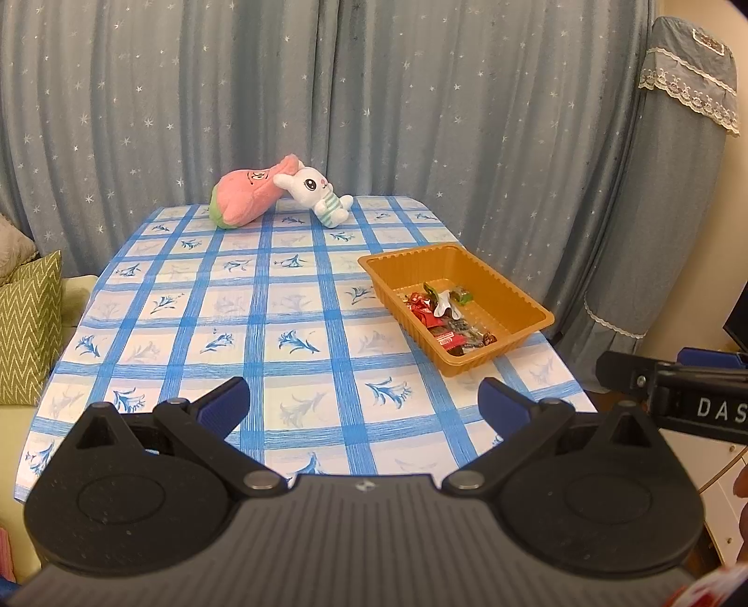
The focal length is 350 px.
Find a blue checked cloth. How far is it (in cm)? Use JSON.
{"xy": [274, 302], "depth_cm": 57.8}
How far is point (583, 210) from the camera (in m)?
1.27
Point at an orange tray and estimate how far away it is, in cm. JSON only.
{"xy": [499, 306], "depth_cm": 56.5}
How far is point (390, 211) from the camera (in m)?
0.94
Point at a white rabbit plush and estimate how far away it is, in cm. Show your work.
Location: (307, 186)
Opposite edges: (294, 174), (347, 218)
Size in the image = √((347 − 294)² + (218 − 174)²) = 69 px
True size ≈ 15.9 cm
Depth = focal length × true size / size in the image = 350 × 15.9 / 69 = 80.7 cm
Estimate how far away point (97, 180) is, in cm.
81.6
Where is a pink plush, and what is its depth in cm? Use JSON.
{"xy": [242, 194], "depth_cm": 73.7}
